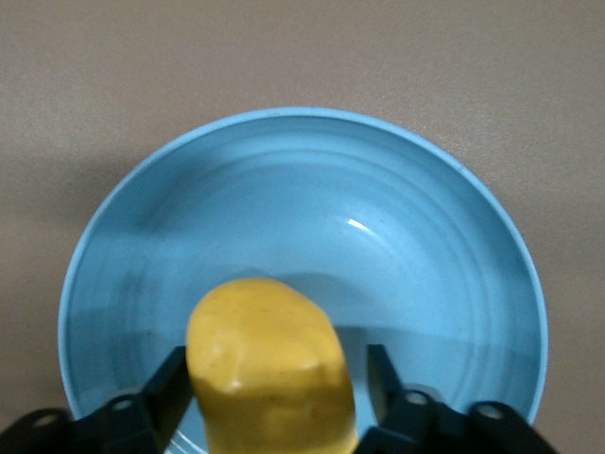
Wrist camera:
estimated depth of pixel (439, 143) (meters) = 0.156
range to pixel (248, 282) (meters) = 0.146
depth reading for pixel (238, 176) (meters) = 0.152
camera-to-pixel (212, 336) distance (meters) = 0.128
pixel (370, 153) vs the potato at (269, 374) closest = potato at (269, 374)
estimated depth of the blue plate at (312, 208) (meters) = 0.156
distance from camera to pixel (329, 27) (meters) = 0.151
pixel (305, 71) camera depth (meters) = 0.153
